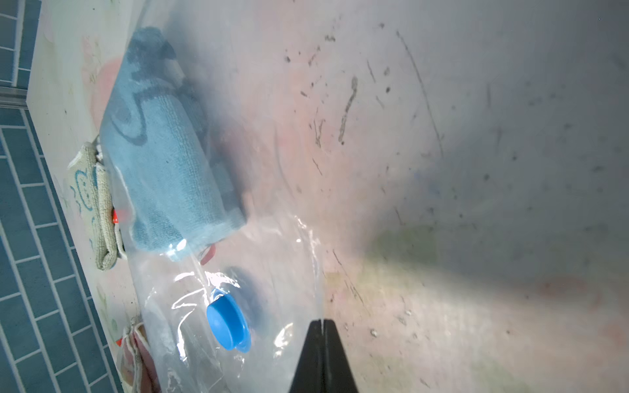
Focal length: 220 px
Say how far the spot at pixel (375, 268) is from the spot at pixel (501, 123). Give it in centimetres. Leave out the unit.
7.8
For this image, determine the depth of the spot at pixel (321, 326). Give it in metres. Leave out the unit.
0.090
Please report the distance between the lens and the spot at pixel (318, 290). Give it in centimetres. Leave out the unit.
13.9
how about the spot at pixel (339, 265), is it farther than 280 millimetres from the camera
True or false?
false
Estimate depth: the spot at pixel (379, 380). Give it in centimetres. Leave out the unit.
12.8
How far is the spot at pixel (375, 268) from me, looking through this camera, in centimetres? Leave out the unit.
11.6
